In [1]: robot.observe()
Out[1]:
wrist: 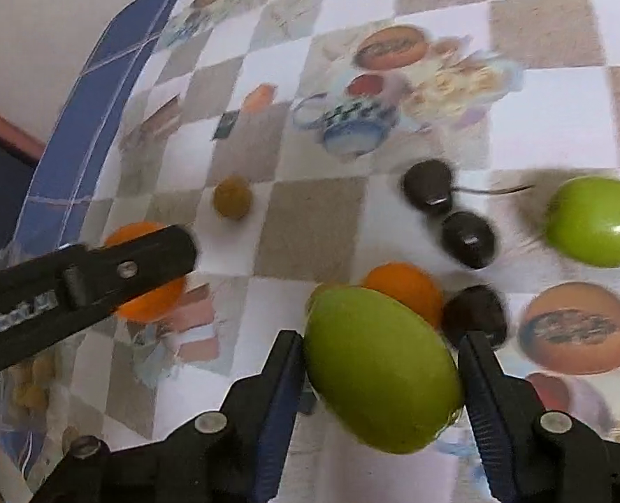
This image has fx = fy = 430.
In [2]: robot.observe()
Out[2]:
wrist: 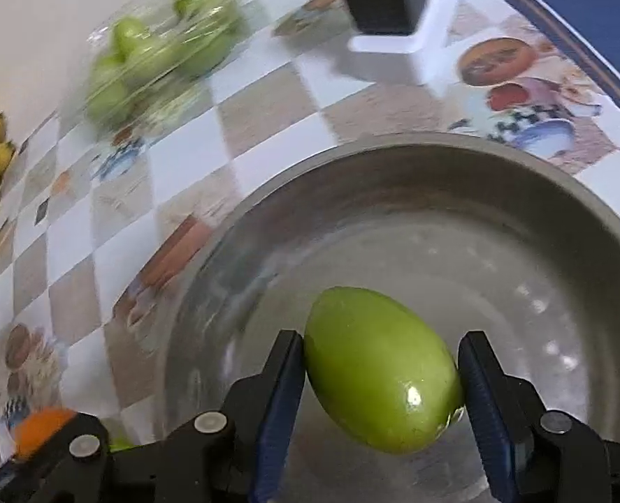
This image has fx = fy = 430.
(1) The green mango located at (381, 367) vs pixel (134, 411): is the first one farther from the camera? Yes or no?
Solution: No.
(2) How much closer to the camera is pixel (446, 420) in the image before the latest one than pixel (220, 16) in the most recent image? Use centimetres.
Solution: 19.2 centimeters.
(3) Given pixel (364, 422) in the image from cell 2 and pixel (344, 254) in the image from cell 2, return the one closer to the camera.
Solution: Pixel (364, 422) in the image from cell 2.
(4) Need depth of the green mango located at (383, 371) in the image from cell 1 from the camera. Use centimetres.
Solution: 9.9 centimeters.
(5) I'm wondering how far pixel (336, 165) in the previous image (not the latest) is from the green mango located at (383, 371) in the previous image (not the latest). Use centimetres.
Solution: 16.7 centimeters.
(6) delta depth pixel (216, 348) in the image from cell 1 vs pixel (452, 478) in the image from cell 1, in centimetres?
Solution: 9.4 centimeters.
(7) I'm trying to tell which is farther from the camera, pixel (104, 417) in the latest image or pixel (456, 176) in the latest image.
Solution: Pixel (104, 417) in the latest image.
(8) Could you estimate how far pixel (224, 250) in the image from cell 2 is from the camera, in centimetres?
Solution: 21.8 centimeters.
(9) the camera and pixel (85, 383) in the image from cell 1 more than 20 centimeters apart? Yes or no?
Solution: Yes.
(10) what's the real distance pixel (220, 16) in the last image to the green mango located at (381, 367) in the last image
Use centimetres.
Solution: 29.4 centimeters.
